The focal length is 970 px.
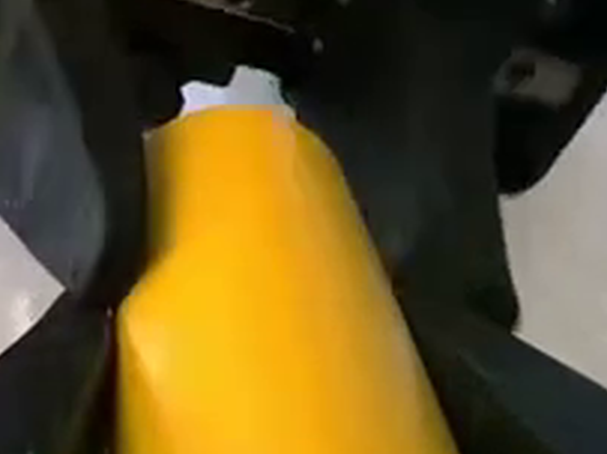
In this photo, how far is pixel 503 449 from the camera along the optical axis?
0.079 metres

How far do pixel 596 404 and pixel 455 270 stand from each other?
0.041m

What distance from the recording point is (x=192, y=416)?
7.8cm

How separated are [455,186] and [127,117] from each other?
0.149 feet

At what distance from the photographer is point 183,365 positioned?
0.083 metres

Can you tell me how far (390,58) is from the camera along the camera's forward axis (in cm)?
15.4

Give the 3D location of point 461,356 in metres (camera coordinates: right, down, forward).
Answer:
(0.013, 0.011, 0.090)

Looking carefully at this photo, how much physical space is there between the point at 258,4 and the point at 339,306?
9.9 centimetres

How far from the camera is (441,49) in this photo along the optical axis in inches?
5.91

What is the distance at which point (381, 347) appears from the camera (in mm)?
87

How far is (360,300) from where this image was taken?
92 mm

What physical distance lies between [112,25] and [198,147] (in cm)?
1.9

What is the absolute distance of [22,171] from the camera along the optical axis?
114mm

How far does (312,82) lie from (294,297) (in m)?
0.100

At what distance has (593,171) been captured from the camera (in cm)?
51.2

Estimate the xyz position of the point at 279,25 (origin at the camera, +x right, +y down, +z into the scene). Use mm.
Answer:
(-5, -37, 180)

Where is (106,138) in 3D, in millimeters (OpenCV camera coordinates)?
(-21, -10, 103)
